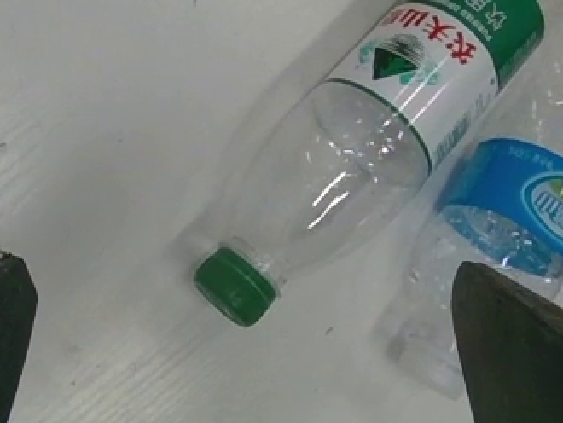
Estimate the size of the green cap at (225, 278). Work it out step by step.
True span ≈ 3.1 cm
Endpoints: (204, 259), (263, 311)
Span in pixels = √((263 − 204)² + (311 − 259)²) = 79 px
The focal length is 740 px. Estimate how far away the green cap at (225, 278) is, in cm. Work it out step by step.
Distance = focal length × true span ÷ span in pixels = 740 × 3.1 ÷ 79 = 29.0 cm
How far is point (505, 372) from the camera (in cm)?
11.6
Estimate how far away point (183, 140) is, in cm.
33.0
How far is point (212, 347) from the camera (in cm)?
32.9
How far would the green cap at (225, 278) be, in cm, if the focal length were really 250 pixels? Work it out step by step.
Distance = focal length × true span ÷ span in pixels = 250 × 3.1 ÷ 79 = 9.8 cm
